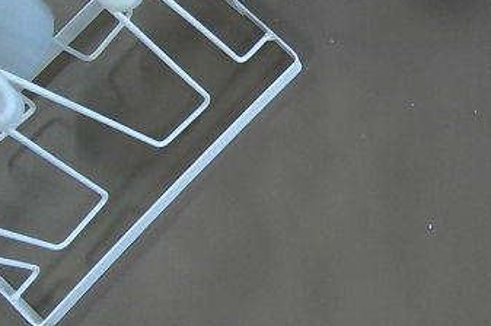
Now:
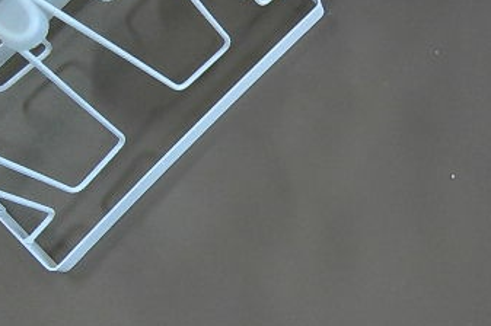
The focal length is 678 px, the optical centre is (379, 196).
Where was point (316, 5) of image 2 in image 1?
[294, 61]
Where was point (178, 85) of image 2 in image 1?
[159, 142]
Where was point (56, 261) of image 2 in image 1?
[42, 316]
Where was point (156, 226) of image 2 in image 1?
[139, 281]
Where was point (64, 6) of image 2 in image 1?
[45, 70]
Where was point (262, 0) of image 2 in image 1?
[241, 58]
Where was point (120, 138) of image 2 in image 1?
[102, 195]
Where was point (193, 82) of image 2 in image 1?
[173, 138]
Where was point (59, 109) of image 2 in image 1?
[43, 167]
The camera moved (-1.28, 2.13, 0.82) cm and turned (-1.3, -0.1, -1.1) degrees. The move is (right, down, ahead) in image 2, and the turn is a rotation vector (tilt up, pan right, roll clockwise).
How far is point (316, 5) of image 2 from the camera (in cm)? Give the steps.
Same point in image 1: (294, 61)
Lens distortion: small
Without the rotation = (294, 61) rotated by (1.3, 0.1, 1.1) degrees = (298, 43)
Parallax in y = 43 - 5 = 38 px
Pixels from centre = 43 - 196 = -153 px
Depth = (focal length * move down - pixels from centre * move ahead) / parallax = (678 * 2.13 - (-153) * 0.82) / 38 = (1444.14 - (-125.46)) / 38 = 1569.6 / 38 = 41.3 cm
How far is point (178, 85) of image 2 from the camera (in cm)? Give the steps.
Same point in image 1: (159, 142)
Lens distortion: small
Without the rotation = (159, 142) rotated by (1.3, 0.1, 1.1) degrees = (161, 122)
Parallax in y = 122 - 85 = 37 px
Pixels from centre = 122 - 196 = -74 px
Depth = (focal length * move down - pixels from centre * move ahead) / parallax = (678 * 2.13 - (-74) * 0.82) / 37 = (1444.14 - (-60.68)) / 37 = 1504.82 / 37 = 40.7 cm
